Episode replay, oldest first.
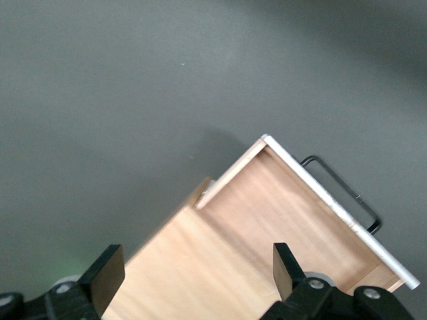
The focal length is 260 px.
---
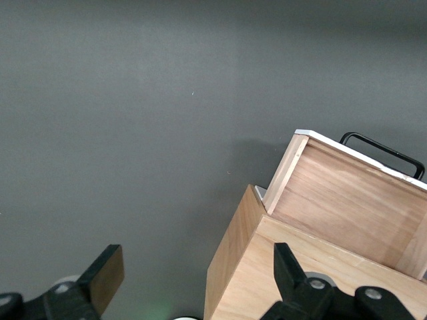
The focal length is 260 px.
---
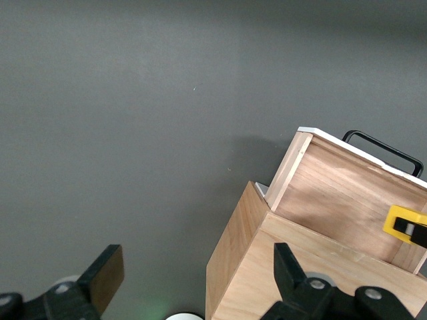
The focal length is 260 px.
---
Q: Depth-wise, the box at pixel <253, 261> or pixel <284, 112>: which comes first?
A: the box at pixel <253, 261>
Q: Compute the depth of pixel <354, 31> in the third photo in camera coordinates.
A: 574 mm
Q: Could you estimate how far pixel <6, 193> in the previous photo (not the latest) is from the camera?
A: 649 mm
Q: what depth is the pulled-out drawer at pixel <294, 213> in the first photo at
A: 459 mm
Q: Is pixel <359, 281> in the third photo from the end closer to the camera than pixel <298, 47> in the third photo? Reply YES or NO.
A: YES
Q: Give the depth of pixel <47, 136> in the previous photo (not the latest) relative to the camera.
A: 622 mm
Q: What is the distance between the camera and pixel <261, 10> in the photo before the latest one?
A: 565 mm
